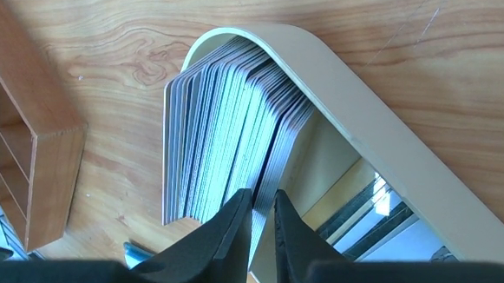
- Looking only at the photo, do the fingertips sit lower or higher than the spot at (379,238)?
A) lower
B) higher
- B
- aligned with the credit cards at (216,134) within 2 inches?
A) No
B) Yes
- B
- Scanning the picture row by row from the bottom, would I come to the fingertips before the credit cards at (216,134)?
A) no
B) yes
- B
